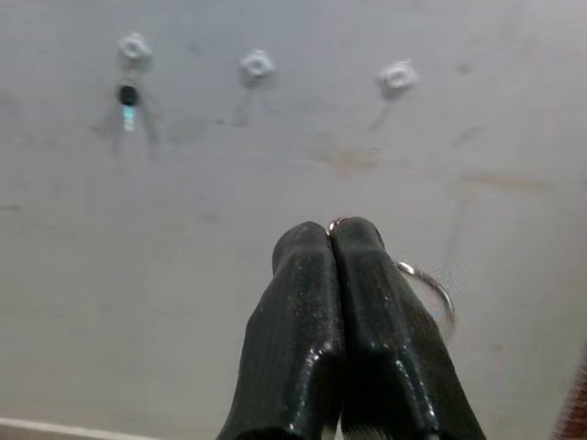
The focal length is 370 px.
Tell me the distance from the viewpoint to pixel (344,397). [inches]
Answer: 2.5 inches
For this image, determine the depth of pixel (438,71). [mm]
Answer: 603 millimeters
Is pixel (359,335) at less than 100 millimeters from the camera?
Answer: yes
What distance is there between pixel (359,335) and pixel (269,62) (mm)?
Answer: 633 millimeters
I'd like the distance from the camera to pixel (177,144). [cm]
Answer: 68.5 centimeters
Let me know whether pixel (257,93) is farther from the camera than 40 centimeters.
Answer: yes
